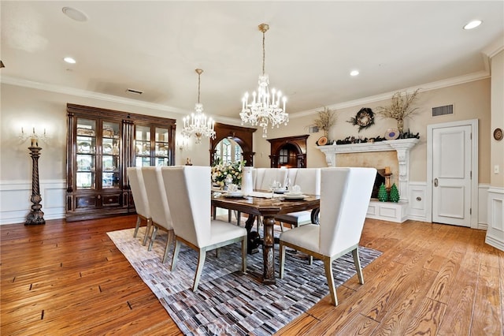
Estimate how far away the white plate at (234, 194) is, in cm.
251.5
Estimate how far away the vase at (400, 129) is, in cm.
462.5
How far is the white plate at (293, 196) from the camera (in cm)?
232.4
